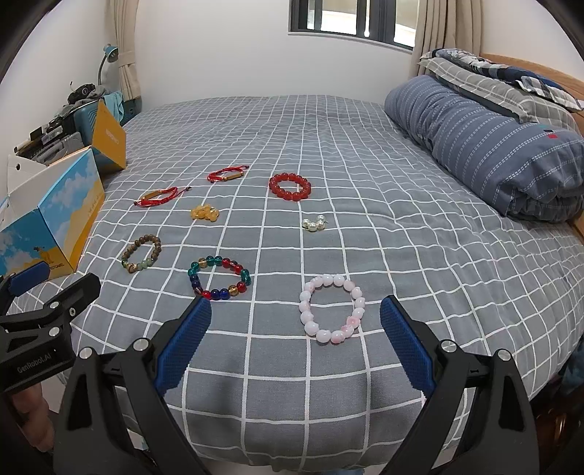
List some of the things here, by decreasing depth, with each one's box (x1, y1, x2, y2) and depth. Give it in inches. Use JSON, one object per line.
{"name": "red string bracelet", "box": [207, 165, 249, 183], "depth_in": 14.9}
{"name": "red bead bracelet", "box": [269, 173, 311, 202], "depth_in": 14.2}
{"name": "red string bracelet", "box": [134, 186, 191, 208], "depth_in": 12.6}
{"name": "pearl hair clip", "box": [302, 214, 327, 232], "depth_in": 11.4}
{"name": "brown bead bracelet", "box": [121, 234, 161, 274], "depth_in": 8.5}
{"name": "multicolored bead bracelet", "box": [187, 255, 251, 300], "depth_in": 8.1}
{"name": "pearl hair clip", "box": [299, 274, 365, 344], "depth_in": 7.0}

